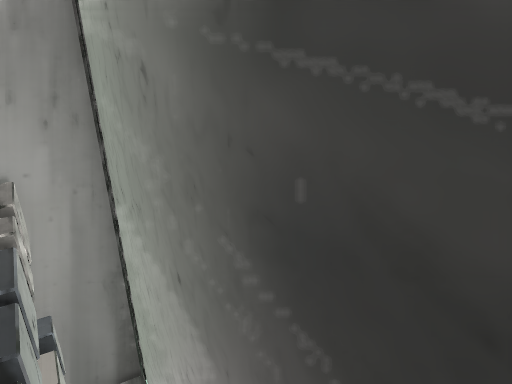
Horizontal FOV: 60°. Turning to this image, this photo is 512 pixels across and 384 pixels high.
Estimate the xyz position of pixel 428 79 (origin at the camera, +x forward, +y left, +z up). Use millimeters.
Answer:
(93, -36, 24)

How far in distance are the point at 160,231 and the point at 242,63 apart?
0.256 metres

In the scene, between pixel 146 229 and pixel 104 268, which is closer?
pixel 146 229

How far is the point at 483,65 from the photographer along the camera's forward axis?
8.1 centimetres

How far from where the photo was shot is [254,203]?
0.192m

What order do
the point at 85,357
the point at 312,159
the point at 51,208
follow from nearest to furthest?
the point at 312,159 → the point at 51,208 → the point at 85,357

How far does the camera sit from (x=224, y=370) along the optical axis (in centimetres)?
30.1

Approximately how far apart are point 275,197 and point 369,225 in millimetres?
55

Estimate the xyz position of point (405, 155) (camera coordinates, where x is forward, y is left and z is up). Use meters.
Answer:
(0.104, -0.035, 0.009)

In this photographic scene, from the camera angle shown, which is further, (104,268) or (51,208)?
(104,268)

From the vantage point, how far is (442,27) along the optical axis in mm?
88

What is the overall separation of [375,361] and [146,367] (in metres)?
0.761

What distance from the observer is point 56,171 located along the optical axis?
0.634 meters

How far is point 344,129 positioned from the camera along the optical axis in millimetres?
123

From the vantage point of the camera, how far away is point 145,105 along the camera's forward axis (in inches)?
13.48

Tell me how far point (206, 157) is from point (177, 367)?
0.328 metres

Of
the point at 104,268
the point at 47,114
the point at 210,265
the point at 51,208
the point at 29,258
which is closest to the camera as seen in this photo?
the point at 210,265

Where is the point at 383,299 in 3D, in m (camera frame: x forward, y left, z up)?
(0.124, -0.036, -0.030)

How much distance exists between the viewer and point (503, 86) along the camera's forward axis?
0.079 metres

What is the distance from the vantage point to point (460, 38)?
8.5cm

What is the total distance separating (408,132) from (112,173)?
0.579 meters

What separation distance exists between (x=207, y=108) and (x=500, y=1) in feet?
0.517

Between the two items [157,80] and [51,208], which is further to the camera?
[51,208]
